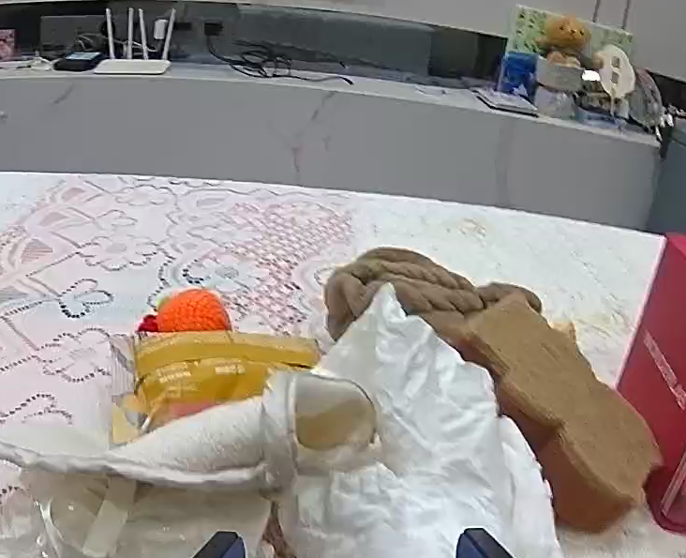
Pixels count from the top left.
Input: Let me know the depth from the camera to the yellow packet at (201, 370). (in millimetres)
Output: 310 mm
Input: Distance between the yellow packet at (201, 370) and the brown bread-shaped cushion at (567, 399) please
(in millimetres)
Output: 167 mm
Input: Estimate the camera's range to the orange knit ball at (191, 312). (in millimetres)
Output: 358 mm
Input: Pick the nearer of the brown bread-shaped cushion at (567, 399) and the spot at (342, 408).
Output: the spot at (342, 408)
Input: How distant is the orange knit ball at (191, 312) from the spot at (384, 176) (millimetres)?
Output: 1493 mm
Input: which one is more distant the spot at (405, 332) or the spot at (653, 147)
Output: the spot at (653, 147)
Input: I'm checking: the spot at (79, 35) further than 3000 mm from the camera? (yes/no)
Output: no
